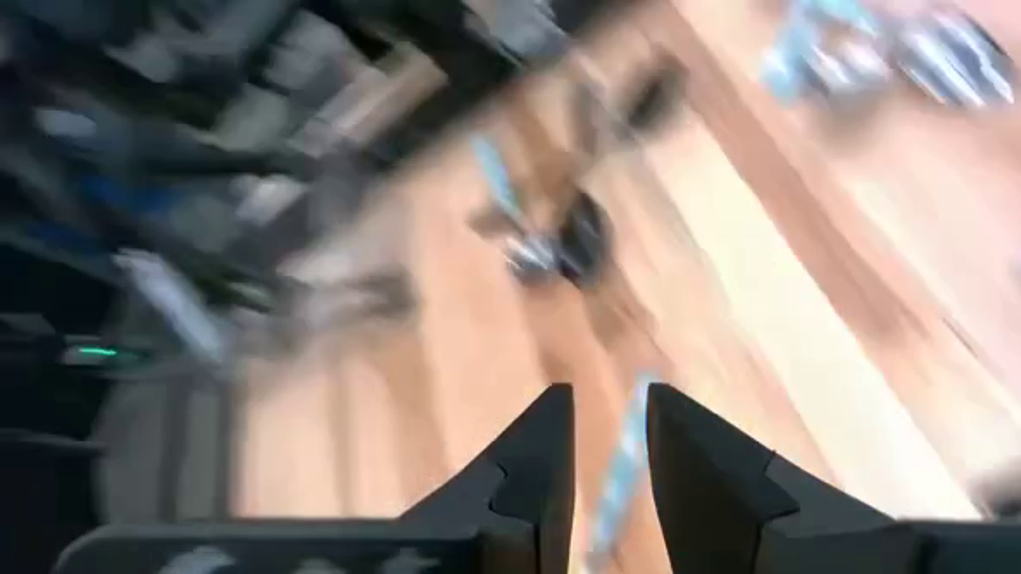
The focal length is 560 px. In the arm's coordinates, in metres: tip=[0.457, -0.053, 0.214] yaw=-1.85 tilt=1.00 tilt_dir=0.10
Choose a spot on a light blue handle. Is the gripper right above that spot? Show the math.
Light blue handle: pixel (607, 492)
Where the gripper would land: (803, 547)
Error right in the image ≈ -0.099 m
Error up in the image ≈ 0.037 m
Image right, in the arm's axes = (cos(yaw), sin(yaw)) = (cos(-1.85), sin(-1.85)) = (-0.276, -0.961)
Image up, in the arm's axes = (-sin(yaw), cos(yaw)) = (0.961, -0.276)
Move = error right × image right + error up × image up = -0.099 × (-0.276, -0.961) + 0.037 × (0.961, -0.276) = (0.063, 0.085) m
Target = tip + move = (0.457, -0.053) + (0.063, 0.085) = (0.520, 0.032) m
Distance to move = √(0.063² + 0.085²) = 0.106 m
Lined up (within 0.02 m)? 0.106 ≥ 0.02, so no
